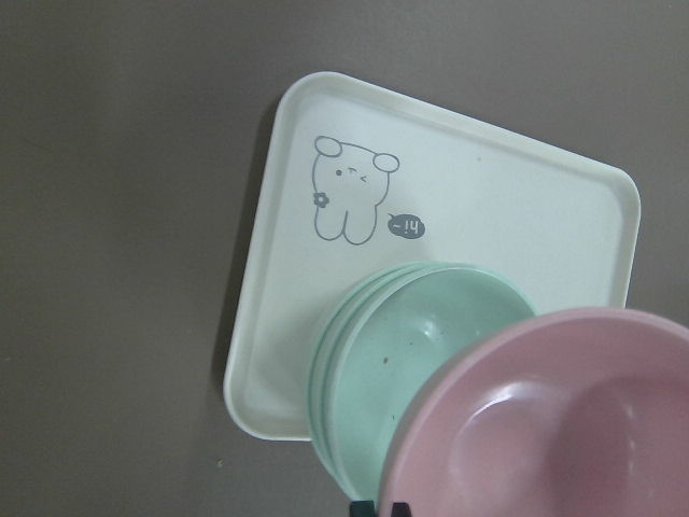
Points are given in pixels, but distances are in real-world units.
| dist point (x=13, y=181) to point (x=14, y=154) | 13 millimetres |
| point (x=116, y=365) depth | 273 millimetres |
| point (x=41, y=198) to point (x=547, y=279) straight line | 340 millimetres |
